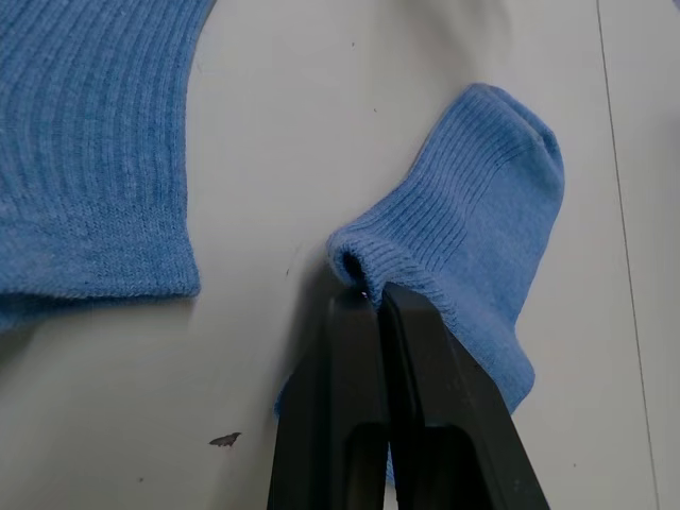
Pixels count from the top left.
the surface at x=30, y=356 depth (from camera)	78 mm
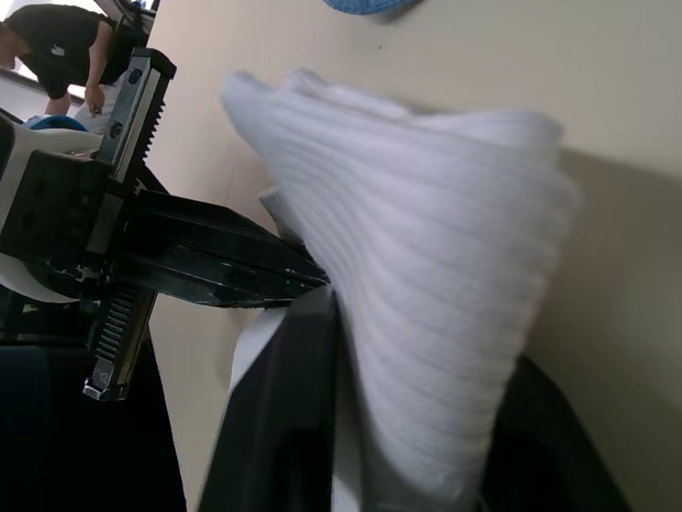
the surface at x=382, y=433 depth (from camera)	62 mm
